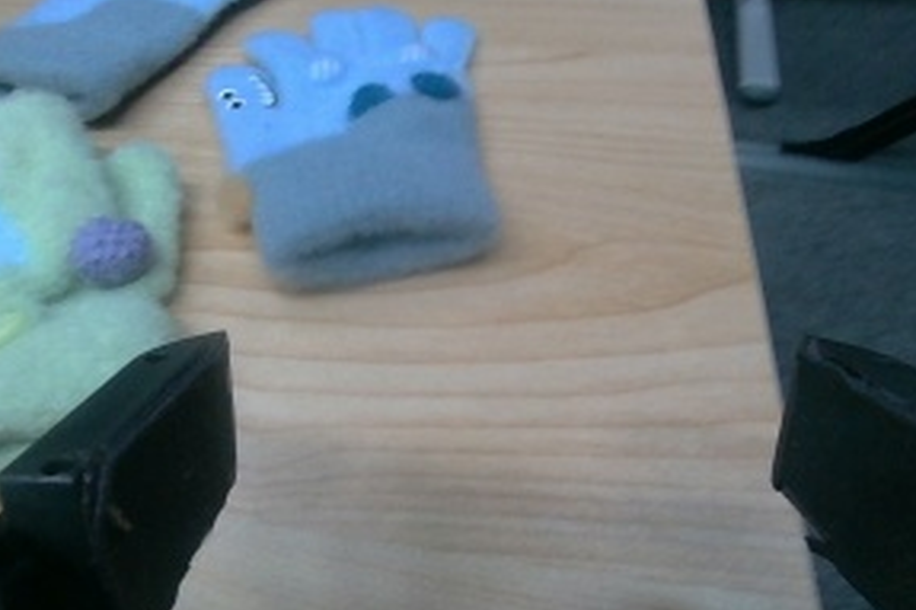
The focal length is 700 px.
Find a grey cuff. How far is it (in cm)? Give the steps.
Position in the image: (359, 138)
Edges: (252, 222), (485, 166)
Size in the image = √((485 - 252)² + (222 - 166)²) = 240 px
Real size ≈ 5.8 cm
Depth = focal length · real size / size in the image = 700 · 5.8 / 240 = 16.9 cm
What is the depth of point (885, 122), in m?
1.08
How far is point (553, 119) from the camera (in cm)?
20.7
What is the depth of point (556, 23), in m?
0.25
